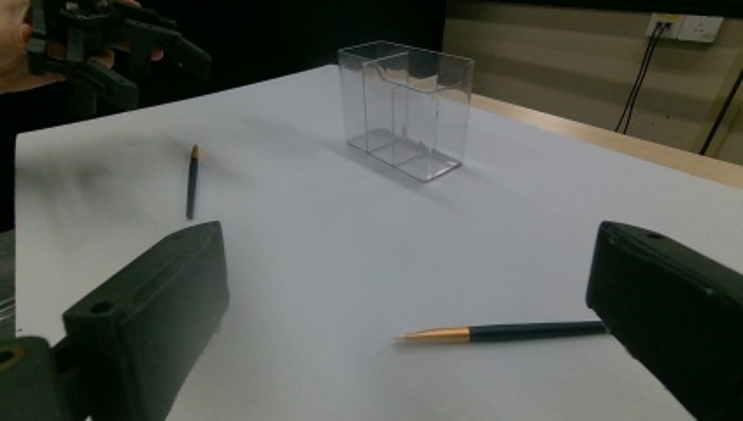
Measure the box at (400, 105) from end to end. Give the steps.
Real size: about 12.2 cm
Edge pixels: (394, 166), (407, 46)
Size in pixels = sqrt((407 - 394)^2 + (166 - 46)^2) = 121 px
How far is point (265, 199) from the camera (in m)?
0.343
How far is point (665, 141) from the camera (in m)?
1.259
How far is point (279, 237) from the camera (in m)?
0.296
